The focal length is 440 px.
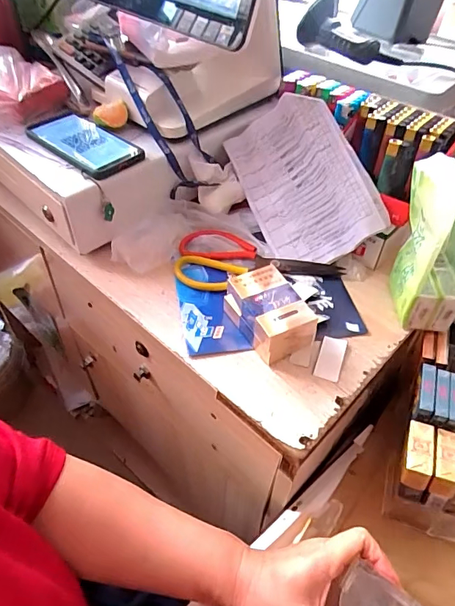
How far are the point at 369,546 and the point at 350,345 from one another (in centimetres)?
18.7

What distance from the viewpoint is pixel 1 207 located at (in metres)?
0.62

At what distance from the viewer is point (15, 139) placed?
555 mm

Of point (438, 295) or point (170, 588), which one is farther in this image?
point (438, 295)

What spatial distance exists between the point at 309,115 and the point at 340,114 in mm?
51

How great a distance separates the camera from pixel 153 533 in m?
0.36

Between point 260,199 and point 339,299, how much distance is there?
167 mm

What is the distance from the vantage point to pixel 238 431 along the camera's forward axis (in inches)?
17.30

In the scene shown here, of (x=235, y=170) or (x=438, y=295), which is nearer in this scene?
(x=438, y=295)

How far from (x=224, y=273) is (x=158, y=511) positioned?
268 mm

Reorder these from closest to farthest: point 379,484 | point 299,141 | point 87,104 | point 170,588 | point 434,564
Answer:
point 170,588 → point 434,564 → point 379,484 → point 299,141 → point 87,104

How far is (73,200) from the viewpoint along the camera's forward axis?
49.3 cm

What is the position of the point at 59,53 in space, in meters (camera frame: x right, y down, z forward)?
(-0.243, -0.361, 0.633)

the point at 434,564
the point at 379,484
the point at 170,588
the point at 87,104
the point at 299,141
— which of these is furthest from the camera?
the point at 87,104

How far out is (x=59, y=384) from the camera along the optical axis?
119.7cm

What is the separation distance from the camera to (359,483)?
486 mm

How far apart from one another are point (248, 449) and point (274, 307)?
14.7 cm

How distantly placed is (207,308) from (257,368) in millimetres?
96

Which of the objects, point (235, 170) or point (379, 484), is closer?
point (379, 484)

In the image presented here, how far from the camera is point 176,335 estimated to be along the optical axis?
0.46 meters

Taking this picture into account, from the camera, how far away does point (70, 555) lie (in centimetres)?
34.3

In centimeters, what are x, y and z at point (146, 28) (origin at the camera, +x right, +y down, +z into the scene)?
(-9.5, -32.1, 51.3)

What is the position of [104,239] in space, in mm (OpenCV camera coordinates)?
(-147, -76, 526)
